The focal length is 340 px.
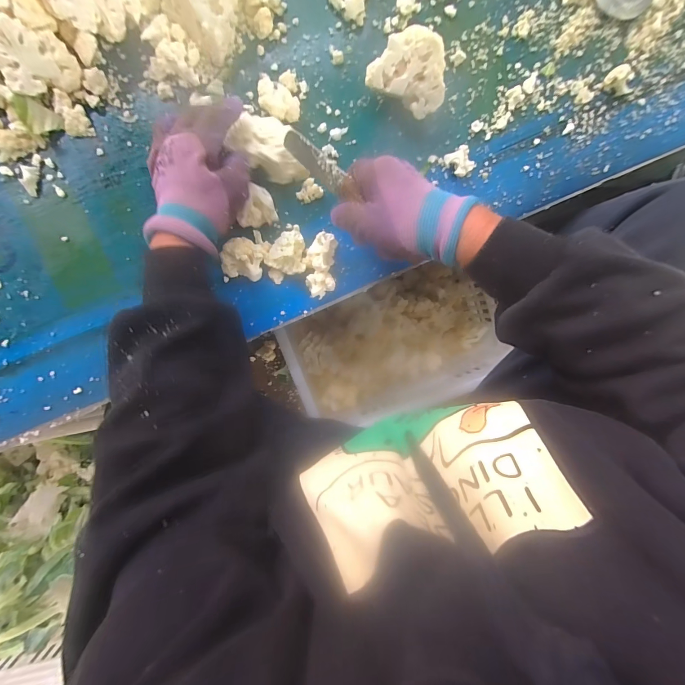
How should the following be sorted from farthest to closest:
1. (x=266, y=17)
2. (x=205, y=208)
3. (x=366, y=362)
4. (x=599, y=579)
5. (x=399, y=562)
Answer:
(x=366, y=362) > (x=266, y=17) > (x=205, y=208) > (x=399, y=562) > (x=599, y=579)

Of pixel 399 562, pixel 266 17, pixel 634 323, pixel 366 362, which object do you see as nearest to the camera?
pixel 399 562

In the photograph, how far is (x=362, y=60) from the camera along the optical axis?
1.149 ft

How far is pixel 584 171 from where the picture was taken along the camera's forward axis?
373mm

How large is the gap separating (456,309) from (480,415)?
0.405m

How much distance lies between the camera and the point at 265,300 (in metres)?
0.382

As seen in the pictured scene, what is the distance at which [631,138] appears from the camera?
36.7 centimetres

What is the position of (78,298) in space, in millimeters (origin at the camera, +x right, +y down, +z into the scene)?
(-273, -45, 352)

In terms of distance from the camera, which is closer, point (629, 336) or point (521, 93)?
point (629, 336)

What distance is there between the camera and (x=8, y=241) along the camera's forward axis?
1.129 feet

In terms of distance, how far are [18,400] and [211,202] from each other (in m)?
0.306

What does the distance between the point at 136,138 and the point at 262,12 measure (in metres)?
0.176

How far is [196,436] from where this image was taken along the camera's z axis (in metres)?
0.250

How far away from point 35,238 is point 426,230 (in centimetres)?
38.7

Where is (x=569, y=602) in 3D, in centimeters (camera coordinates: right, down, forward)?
(9.4, 10.8, 14.1)

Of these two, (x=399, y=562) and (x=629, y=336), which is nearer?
(x=399, y=562)

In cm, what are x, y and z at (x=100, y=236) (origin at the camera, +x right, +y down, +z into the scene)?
(-25.2, -11.0, 35.3)

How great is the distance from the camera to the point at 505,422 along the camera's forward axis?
0.225 metres

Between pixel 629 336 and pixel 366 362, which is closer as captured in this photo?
pixel 629 336

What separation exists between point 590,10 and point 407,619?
1.806 feet

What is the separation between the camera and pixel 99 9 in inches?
12.26

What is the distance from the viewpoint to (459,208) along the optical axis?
24.6 centimetres

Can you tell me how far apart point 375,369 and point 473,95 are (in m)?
0.377
